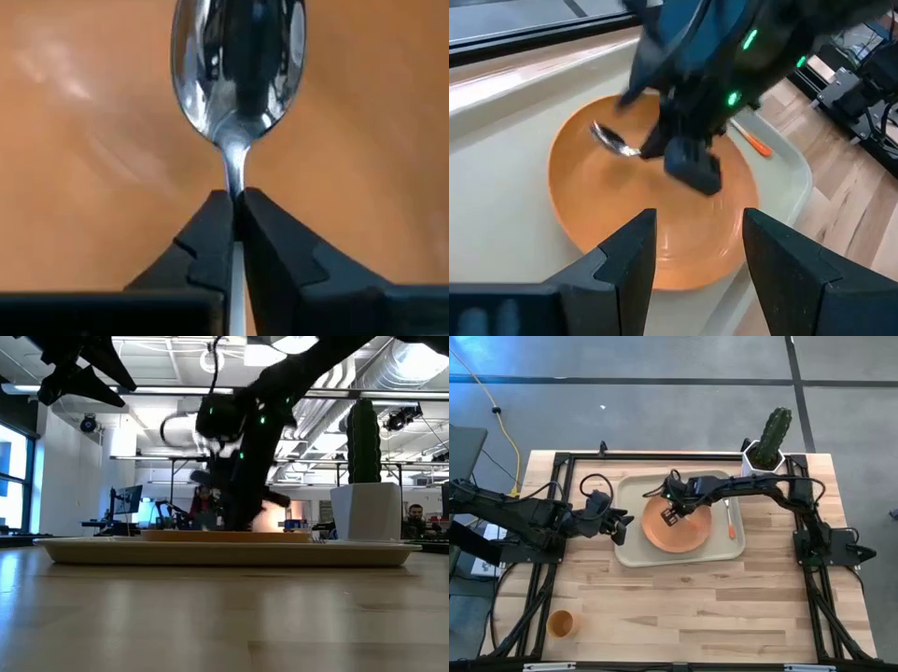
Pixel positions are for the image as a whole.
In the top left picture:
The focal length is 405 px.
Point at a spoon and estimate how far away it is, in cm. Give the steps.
Location: (238, 32)
Edges: (171, 59), (304, 59)
Apparent size = 304 - 171 = 133 px
Actual size: about 3.4 cm
Distance from the camera = focal length * actual size / apparent size = 405 * 3.4 / 133 = 10.4 cm
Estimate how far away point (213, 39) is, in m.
0.097
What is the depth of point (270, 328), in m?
0.074
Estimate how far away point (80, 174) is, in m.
0.133
